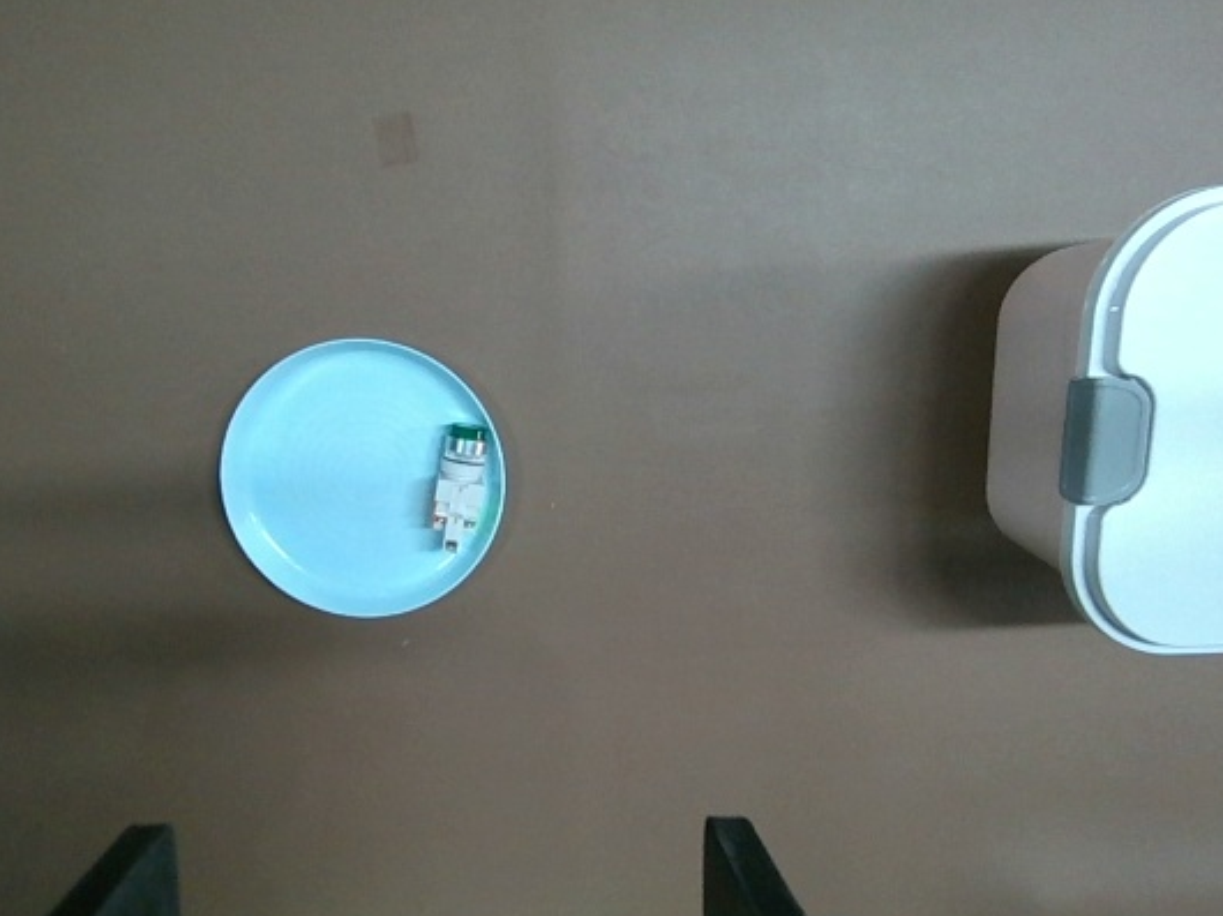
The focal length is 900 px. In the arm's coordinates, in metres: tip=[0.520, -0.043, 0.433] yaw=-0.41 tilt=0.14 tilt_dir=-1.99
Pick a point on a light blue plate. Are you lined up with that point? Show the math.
Light blue plate: at (333, 446)
Going straight down, the gripper lands at: (485, 446)
Offset right in the image ≈ -0.100 m
Offset up in the image ≈ 0.000 m
Image right, in the arm's axes = (cos(yaw), sin(yaw)) = (cos(-0.41), sin(-0.41)) = (0.917, -0.399)
Image up, in the arm's axes = (-sin(yaw), cos(yaw)) = (0.399, 0.917)
Move = offset right × image right + offset up × image up = -0.100 × (0.917, -0.399) + 0.000 × (0.399, 0.917) = (-0.092, 0.040) m
Target = tip + move = (0.520, -0.043) + (-0.092, 0.040) = (0.428, -0.003) m
Length of the move = √((-0.092)² + 0.040²) = 0.100 m
Lined up (within 0.02 m)? 0.100 ≥ 0.02, so no
